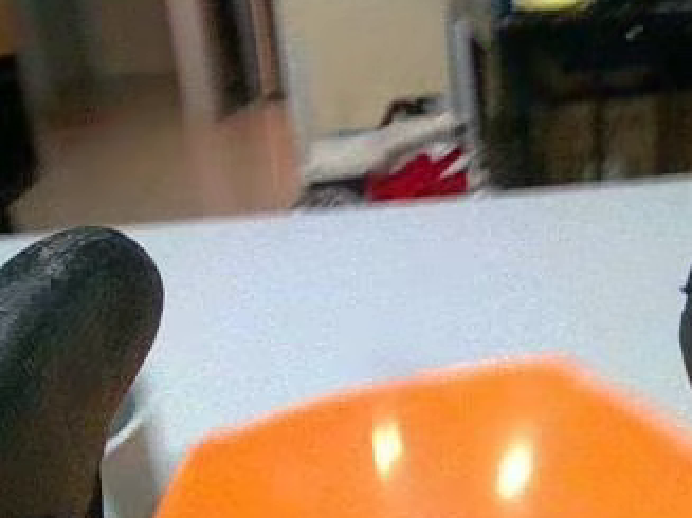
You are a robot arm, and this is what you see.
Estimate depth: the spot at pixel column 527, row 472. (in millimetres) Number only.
343
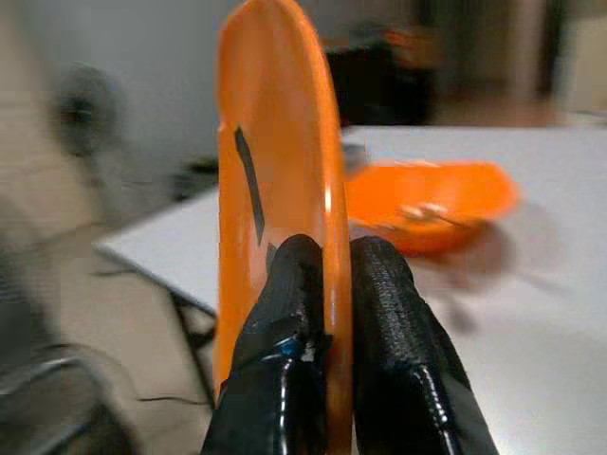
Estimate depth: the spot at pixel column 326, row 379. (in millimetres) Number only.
62
